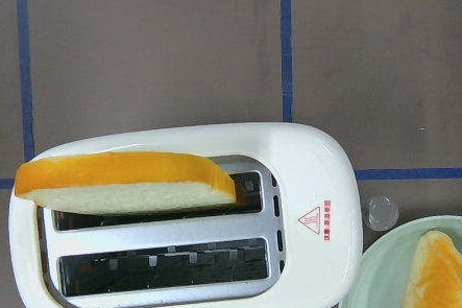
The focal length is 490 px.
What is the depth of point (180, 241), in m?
0.302
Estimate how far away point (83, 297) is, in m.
0.304
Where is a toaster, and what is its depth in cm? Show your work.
Pixel: (270, 258)
Endpoints: (11, 246), (360, 213)
Span in the image = sqrt((360 - 11)^2 + (246 - 213)^2) = 351 px
Actual span: about 21.7 cm
Depth = focal length * actual span / span in the image = 490 * 21.7 / 351 = 30.3 cm
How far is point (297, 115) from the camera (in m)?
0.456
